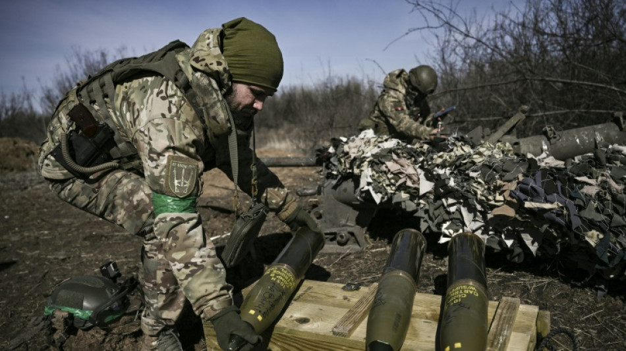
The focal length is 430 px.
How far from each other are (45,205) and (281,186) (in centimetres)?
635

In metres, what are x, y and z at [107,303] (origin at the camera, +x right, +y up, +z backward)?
(-1.37, -0.86, -2.86)

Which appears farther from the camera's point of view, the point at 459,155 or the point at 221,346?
the point at 459,155

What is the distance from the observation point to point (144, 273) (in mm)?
2777

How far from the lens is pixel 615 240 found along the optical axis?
106 inches

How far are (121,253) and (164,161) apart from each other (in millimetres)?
3246

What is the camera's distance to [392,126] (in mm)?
6539

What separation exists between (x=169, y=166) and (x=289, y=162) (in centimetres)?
364

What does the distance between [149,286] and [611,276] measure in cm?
301

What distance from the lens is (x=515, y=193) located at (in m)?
3.08

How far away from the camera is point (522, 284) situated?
3.35 metres

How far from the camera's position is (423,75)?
646 centimetres

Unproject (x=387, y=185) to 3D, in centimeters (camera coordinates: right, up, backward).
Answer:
(70, -9, -402)

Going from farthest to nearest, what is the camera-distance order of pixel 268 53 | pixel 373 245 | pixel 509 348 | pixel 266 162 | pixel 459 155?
pixel 266 162
pixel 373 245
pixel 459 155
pixel 268 53
pixel 509 348

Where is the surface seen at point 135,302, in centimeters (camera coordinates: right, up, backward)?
(-145, -104, -350)

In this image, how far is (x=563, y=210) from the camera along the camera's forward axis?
113 inches

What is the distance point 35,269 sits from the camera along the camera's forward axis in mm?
4785

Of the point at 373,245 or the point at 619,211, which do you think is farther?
the point at 373,245

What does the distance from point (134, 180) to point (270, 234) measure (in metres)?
2.35

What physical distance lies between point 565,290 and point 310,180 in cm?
522

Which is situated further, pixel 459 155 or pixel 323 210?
pixel 323 210

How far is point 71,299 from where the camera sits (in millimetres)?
2932

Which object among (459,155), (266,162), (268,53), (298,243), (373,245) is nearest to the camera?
(268,53)
